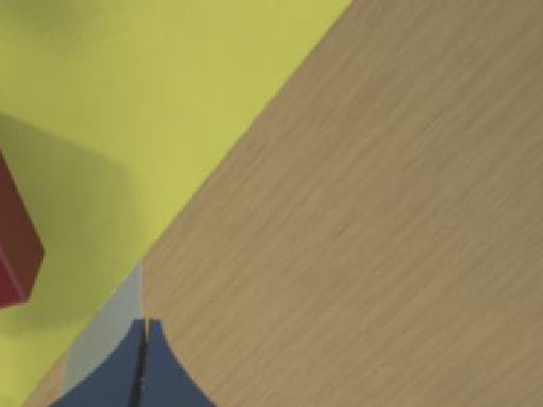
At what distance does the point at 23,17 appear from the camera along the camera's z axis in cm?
17.0

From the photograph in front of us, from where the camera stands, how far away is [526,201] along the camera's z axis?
4.350 feet

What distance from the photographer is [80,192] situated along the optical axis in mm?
213

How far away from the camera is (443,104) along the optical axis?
43.69 inches

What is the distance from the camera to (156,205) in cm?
23.0

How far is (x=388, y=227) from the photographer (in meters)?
1.235

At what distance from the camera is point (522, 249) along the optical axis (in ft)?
4.611

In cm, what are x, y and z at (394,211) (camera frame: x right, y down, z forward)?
(31.1, 1.8, 121.5)

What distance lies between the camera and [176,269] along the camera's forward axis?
1104 mm

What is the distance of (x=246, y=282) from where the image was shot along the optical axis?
3.894 ft

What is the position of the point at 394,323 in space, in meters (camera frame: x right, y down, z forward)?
(0.355, 0.365, 1.410)
